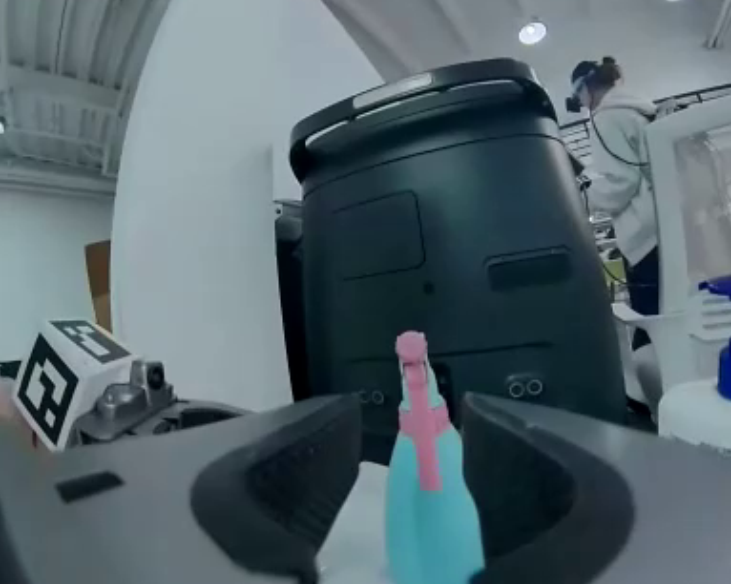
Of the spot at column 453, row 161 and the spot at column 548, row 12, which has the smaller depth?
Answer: spot at column 453, row 161
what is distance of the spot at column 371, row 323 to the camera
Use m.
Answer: 0.457
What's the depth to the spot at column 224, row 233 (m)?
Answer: 0.423
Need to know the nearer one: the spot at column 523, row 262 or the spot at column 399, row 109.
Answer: spot at column 523, row 262
